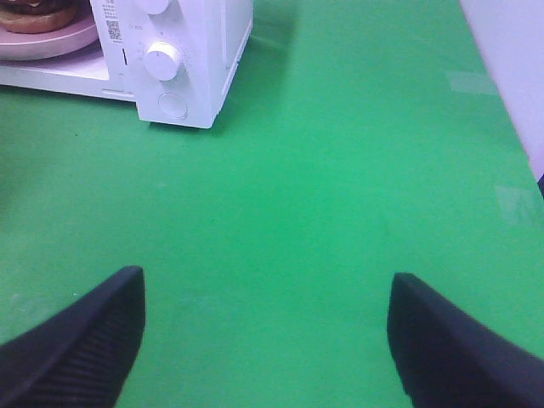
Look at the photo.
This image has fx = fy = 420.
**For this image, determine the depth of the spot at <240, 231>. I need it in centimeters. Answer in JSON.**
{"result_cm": 44.2}

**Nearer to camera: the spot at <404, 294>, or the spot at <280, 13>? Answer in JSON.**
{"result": "spot at <404, 294>"}

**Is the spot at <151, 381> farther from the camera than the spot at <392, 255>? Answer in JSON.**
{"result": false}

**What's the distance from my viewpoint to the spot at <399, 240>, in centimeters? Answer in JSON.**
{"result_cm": 44.6}

